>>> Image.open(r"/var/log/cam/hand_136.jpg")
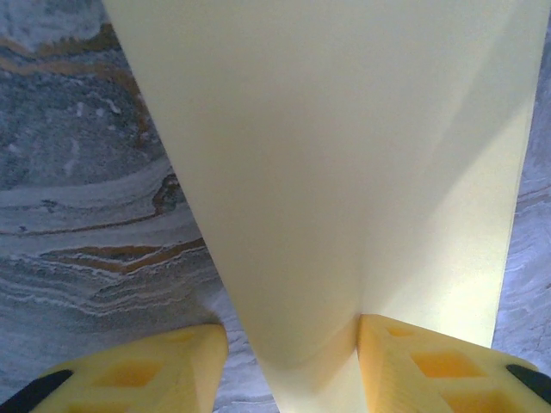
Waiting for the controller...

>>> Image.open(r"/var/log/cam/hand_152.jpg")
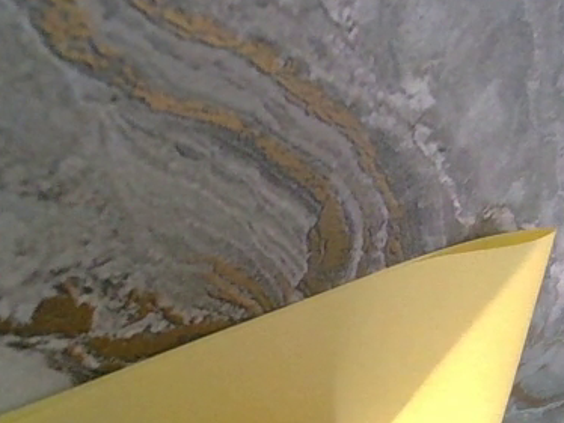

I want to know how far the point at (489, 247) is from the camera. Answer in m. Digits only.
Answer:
0.092
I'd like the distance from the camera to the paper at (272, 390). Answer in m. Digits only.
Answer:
0.074
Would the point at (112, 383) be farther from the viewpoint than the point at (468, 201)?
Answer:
no
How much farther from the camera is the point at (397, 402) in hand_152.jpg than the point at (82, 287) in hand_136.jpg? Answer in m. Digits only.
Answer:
0.020
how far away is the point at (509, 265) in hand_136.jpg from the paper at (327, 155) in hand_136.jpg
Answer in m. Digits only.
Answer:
0.091
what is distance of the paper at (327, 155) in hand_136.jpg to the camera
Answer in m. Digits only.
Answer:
0.076
